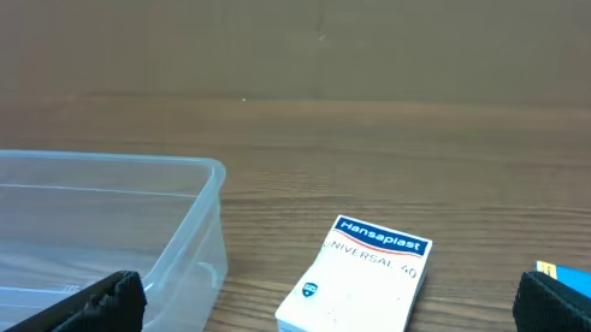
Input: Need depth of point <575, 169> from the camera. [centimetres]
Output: 42 centimetres.
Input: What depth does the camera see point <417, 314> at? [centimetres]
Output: 29 centimetres.
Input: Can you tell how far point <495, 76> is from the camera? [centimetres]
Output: 56 centimetres.
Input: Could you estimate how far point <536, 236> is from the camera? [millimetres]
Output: 340 millimetres.
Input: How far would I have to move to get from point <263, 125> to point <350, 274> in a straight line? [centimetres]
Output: 34 centimetres.
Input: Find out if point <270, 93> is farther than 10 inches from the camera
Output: Yes.
